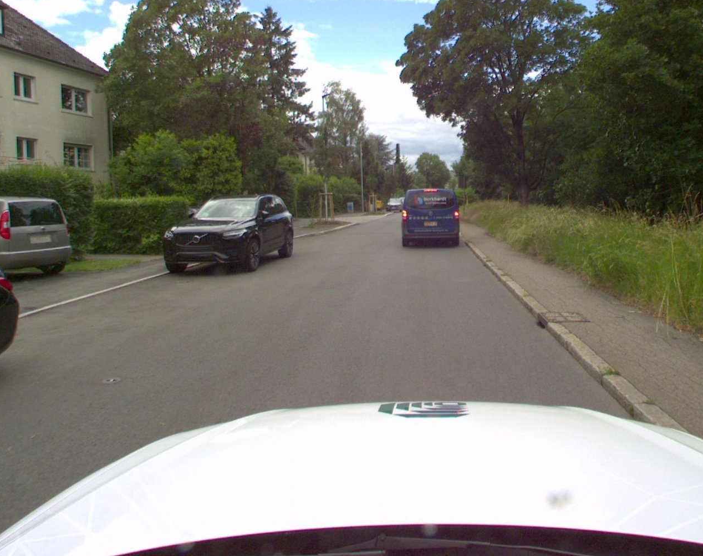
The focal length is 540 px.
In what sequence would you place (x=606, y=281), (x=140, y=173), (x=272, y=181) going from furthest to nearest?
(x=272, y=181) > (x=140, y=173) > (x=606, y=281)

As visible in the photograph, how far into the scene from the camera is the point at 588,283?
8483mm

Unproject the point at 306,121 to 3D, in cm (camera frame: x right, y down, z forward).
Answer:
(-516, -1861, 6390)

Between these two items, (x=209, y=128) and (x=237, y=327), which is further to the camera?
(x=209, y=128)

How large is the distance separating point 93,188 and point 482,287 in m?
11.2

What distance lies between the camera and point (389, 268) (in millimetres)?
11992

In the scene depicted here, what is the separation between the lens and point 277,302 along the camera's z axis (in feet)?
28.0

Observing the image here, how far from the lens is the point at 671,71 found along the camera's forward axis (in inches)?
558

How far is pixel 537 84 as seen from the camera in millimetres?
29843

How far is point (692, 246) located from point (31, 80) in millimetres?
29452

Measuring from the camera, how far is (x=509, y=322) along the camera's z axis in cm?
650

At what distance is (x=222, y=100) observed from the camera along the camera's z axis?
25.5 meters

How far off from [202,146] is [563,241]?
61.5 ft

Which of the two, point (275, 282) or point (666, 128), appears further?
point (666, 128)

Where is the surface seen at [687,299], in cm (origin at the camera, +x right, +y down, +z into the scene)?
(377, 25, 570)

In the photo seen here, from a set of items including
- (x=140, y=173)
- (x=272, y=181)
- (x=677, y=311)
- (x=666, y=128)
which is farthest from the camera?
(x=272, y=181)

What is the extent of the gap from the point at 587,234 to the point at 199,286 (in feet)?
23.7

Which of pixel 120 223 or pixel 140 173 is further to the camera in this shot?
pixel 140 173

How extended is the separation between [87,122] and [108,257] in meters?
17.4

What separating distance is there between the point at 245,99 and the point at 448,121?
21.0 meters

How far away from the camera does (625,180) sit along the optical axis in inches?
1156

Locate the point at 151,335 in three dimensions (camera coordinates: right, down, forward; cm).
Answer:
(-231, 63, 685)

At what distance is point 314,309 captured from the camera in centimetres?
785
